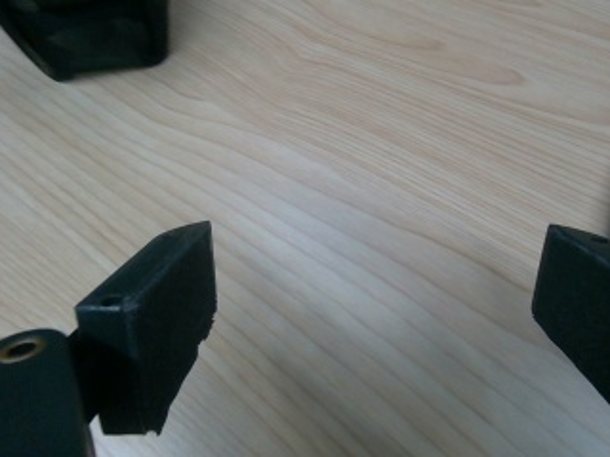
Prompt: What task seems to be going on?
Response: Unclear; the open gripper is holding nothing

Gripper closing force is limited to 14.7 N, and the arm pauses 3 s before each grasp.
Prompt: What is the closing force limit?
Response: The gripper closing force is limited to 14.7 N.

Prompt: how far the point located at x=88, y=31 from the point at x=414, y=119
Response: 14.6 cm

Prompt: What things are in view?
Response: Black gripper fingers at the left and right edges, a light wood-grain surface, and a partly visible dark object at the top left.

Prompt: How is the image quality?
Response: Soft and slightly blurry, with dim light and a pale sheen

